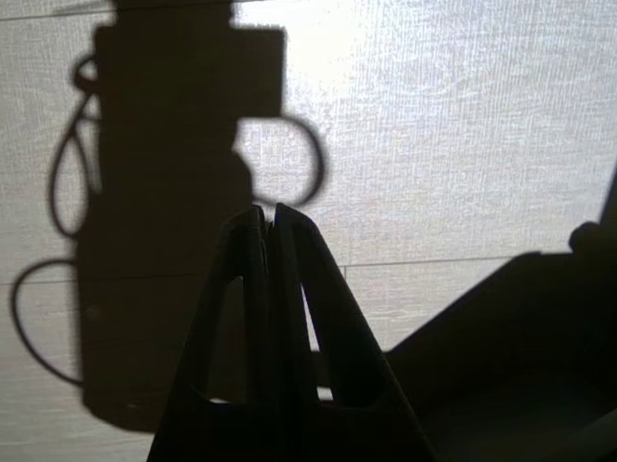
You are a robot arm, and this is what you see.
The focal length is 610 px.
From the lens, pixel x=149, y=352 is about 49.2 cm away.
Behind pixel x=228, y=30, at a greater camera distance, sits pixel x=77, y=404, by 9.9 cm.
Looking through the camera, pixel x=507, y=86 is about 44.5 cm away.
The camera is separated from pixel x=118, y=19 by 39.4 cm.
The distance from the camera to pixel x=544, y=139 is 46.2 cm.
A string stretched from pixel x=544, y=139 to pixel x=507, y=86 would measure 4.9 cm.
Seen from the camera, pixel x=108, y=413 lies at a depth of 51.3 cm.
